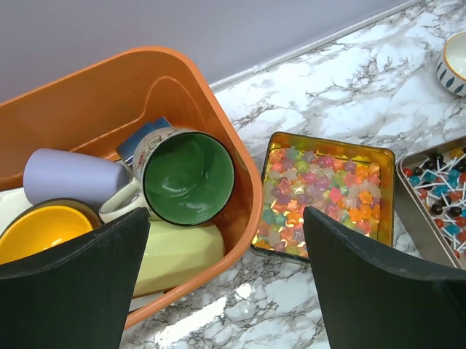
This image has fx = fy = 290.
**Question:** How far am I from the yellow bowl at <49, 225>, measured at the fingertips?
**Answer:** 11.4 inches.

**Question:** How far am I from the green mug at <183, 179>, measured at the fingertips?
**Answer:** 10.3 inches.

